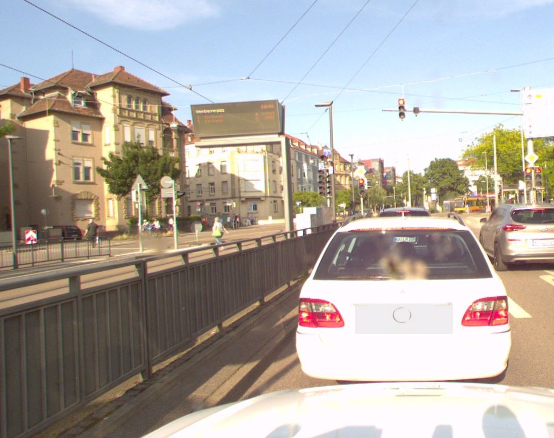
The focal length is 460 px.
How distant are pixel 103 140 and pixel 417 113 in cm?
4281

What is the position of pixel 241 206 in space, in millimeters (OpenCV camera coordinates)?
(-4640, -2054, 79230)

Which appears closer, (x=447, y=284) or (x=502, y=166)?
(x=447, y=284)

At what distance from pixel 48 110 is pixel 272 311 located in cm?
4948

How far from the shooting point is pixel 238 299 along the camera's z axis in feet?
19.8

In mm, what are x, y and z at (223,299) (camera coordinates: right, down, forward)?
(-524, 902, 5617)

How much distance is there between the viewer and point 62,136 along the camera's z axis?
5188 cm

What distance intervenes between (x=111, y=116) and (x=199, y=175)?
32297mm

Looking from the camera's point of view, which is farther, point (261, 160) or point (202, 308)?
point (261, 160)

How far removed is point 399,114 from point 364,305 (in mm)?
16367

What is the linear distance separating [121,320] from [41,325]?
2.50ft

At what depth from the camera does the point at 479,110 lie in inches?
691

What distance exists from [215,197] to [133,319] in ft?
258

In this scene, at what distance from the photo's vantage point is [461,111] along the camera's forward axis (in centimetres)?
1776

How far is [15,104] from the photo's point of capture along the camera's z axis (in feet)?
178

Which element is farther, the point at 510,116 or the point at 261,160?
the point at 261,160

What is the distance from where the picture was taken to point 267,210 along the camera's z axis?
80.0 meters

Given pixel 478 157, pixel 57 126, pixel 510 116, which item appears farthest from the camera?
pixel 478 157

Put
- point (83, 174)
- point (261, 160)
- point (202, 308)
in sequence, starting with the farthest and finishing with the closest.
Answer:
1. point (261, 160)
2. point (83, 174)
3. point (202, 308)

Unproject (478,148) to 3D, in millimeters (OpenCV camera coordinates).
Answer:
(29727, -10337, 62956)

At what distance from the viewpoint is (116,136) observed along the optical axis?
53.6 meters

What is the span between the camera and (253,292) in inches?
259

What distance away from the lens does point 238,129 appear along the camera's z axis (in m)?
9.15
